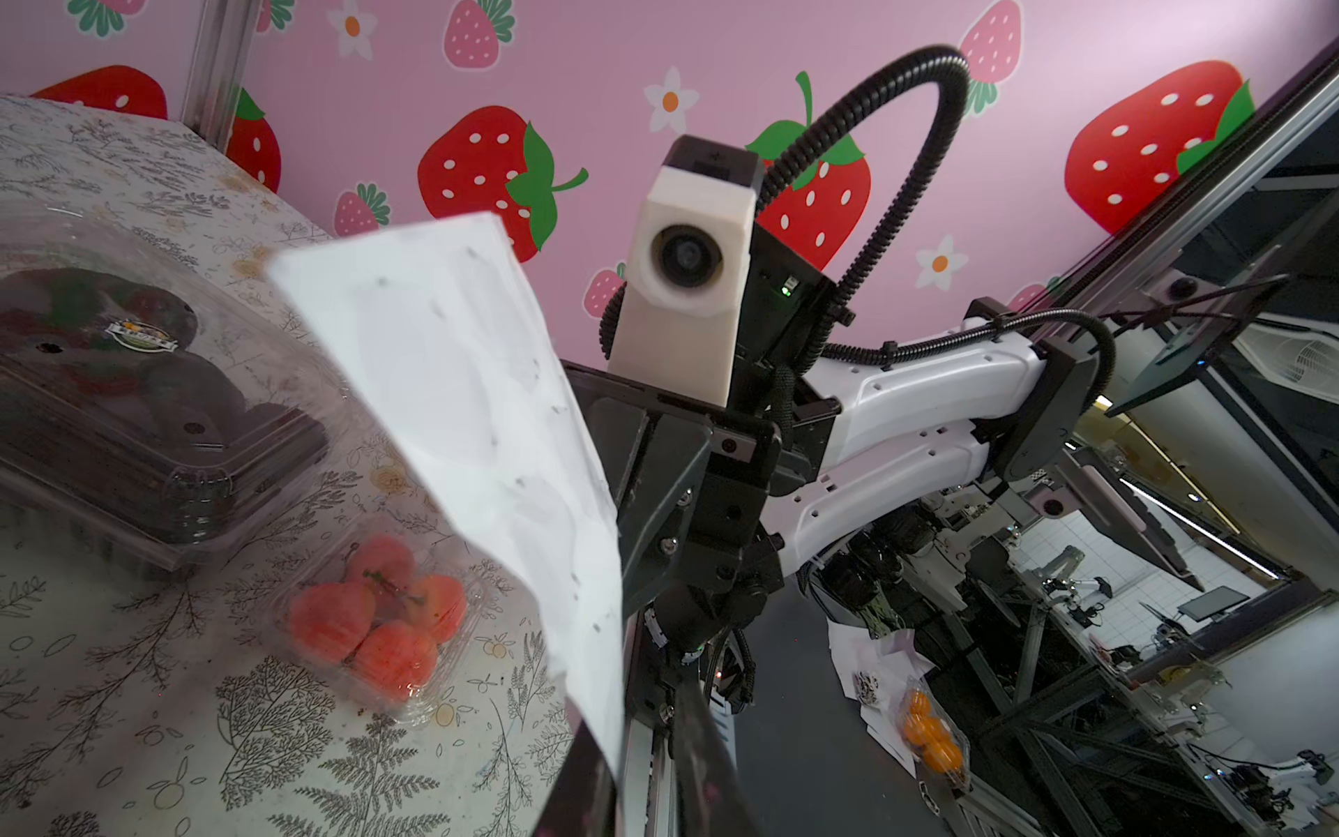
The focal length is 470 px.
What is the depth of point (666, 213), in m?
0.134
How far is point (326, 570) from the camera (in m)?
0.271
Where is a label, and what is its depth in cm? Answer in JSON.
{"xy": [137, 335], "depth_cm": 24.2}
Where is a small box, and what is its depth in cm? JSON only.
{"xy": [374, 614], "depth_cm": 26.2}
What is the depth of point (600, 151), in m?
0.568
